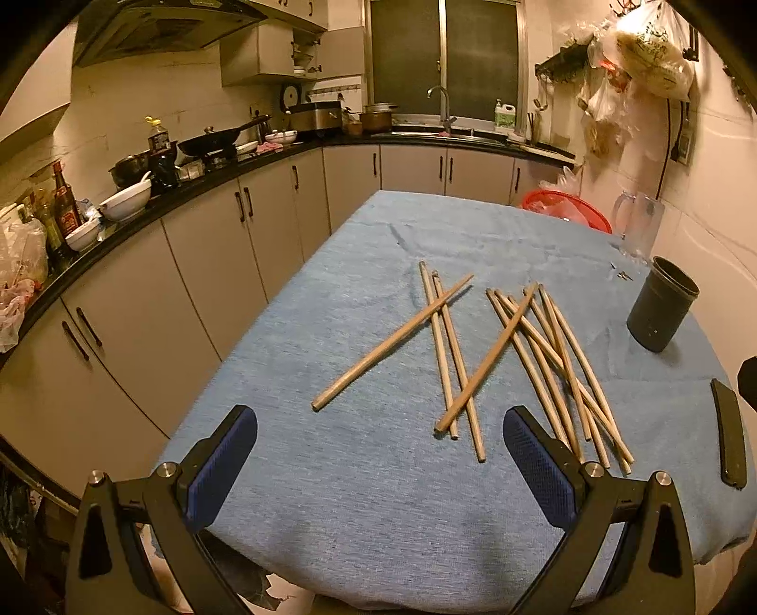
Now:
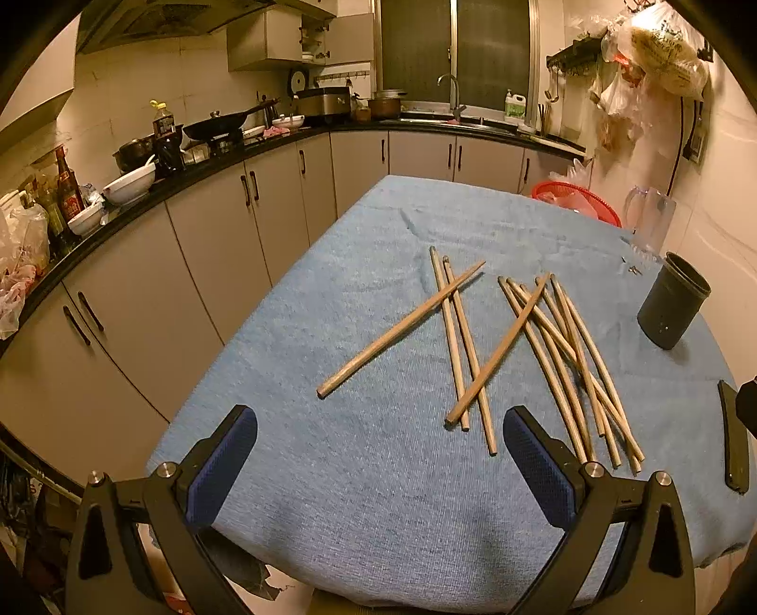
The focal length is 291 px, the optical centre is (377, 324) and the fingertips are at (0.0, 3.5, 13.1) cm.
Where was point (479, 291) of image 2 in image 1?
[467, 304]
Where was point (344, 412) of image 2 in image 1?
[337, 423]
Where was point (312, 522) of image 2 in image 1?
[309, 527]
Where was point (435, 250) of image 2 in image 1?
[424, 264]
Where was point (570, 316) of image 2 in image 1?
[557, 324]
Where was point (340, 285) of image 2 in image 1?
[332, 302]
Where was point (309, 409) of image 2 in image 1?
[303, 421]
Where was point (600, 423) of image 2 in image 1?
[587, 428]
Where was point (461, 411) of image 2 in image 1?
[450, 420]
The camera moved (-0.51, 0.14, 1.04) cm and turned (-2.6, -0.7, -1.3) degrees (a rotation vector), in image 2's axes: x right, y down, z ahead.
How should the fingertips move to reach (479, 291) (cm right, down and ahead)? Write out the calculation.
Match in image 1: (467, 304)
Lens distortion: small
Corrected for the turn = (467, 304) rotated by (2.6, 0.7, 1.3) degrees = (472, 293)
Parallax in x = 472 - 479 = -7 px, too small to triangulate
Depth: about 29.8 cm
Right of the camera: about 10.9 cm
Down from the camera: about -3.5 cm
Offset = (right, down, depth) - fingertips = (10.9, -3.5, 29.8) - (0.0, 3.5, 13.1) = (10.9, -7.0, 16.7) cm
Between the fingers? no
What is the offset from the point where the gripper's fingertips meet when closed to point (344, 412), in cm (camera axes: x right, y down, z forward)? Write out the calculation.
Match in image 1: (337, 423)
Lens distortion: small
Corrected for the turn = (337, 423) rotated by (2.6, 0.7, 1.3) degrees = (339, 407)
Parallax in x = 339 - 344 = -5 px, too small to triangulate
Depth: about 19.7 cm
Right of the camera: about -2.3 cm
Down from the camera: about 6.2 cm
Offset = (right, down, depth) - fingertips = (-2.3, 6.2, 19.7) - (0.0, 3.5, 13.1) = (-2.3, 2.7, 6.6) cm
Between the fingers? no
